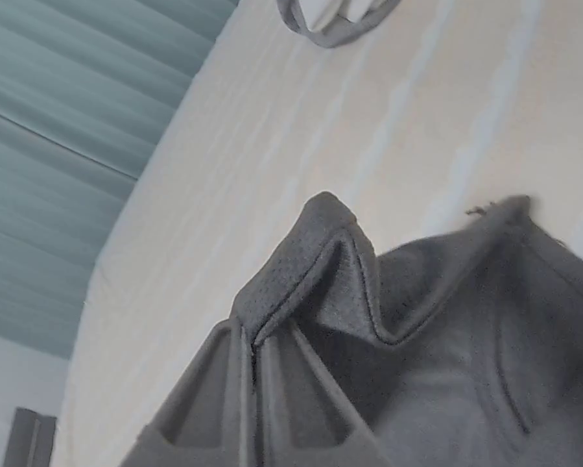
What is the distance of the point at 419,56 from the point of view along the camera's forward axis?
225 millimetres

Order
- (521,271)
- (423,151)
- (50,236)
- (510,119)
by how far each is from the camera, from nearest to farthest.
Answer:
(521,271) → (510,119) → (423,151) → (50,236)

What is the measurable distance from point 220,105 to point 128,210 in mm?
733

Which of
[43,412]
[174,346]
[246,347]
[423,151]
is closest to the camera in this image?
[246,347]

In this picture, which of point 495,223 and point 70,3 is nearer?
point 495,223

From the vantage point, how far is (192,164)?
25.35 inches

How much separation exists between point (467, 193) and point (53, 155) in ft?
5.70

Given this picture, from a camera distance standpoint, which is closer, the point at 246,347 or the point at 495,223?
the point at 246,347

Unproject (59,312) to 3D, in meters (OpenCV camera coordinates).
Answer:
(-1.439, 0.580, 1.878)

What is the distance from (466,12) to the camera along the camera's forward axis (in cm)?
19.3

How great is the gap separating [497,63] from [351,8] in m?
0.17

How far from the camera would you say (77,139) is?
1.35 metres

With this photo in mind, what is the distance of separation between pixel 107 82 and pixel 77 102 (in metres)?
0.18

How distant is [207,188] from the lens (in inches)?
20.31

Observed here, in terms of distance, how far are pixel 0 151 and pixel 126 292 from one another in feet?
4.13

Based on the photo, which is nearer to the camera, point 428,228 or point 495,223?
point 495,223

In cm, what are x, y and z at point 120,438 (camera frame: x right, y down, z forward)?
(-23.3, 31.3, 43.8)

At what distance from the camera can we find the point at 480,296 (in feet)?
0.46

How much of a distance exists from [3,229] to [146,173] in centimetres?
111.3

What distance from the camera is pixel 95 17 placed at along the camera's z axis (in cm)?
107.1

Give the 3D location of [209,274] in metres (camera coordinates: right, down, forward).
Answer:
(-0.095, 0.050, 0.396)

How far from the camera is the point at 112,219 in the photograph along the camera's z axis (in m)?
1.64

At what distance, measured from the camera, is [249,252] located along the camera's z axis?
1.114ft
